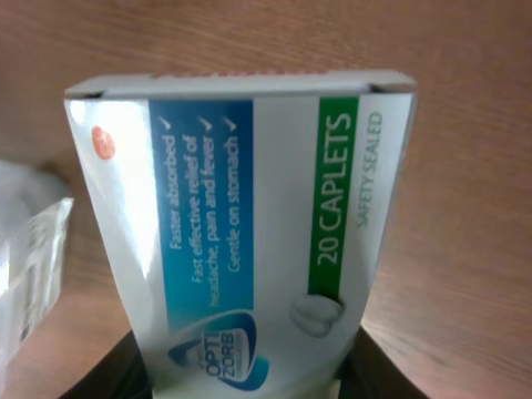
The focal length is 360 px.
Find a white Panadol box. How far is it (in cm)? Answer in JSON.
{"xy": [239, 165], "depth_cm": 5.3}
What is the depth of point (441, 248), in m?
0.268
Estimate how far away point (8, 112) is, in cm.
25.4
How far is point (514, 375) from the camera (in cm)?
29.4
